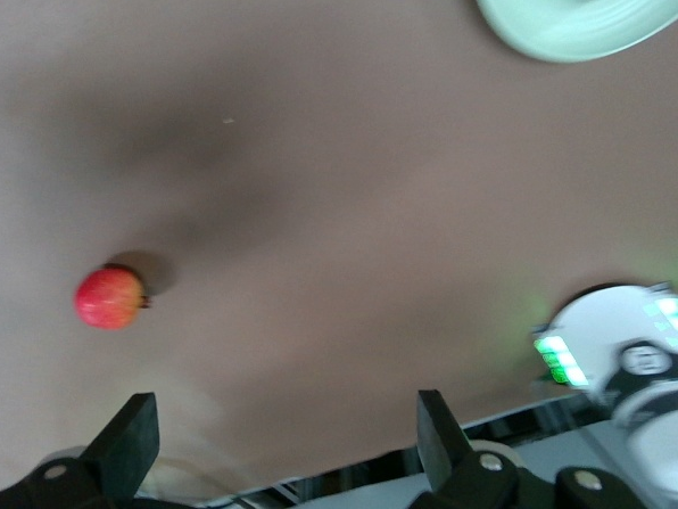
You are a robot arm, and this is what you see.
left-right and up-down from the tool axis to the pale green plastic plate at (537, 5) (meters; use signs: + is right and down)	(0.208, -0.237)
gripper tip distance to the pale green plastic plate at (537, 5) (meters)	0.401
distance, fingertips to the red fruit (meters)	0.419
